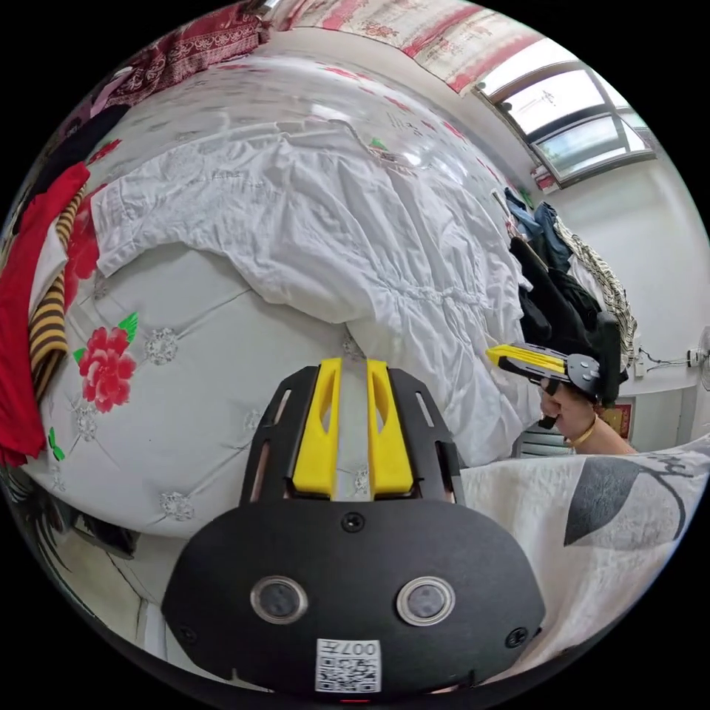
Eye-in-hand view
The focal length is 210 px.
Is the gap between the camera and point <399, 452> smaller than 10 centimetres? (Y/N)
Y
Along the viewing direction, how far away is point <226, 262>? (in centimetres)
roughly 16.9 centimetres
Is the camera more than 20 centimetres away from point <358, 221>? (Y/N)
Y
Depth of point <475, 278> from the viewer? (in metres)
roughly 0.362 metres
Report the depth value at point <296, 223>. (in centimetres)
roughly 20.6 centimetres
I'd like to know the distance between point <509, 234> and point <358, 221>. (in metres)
roughly 0.712 metres
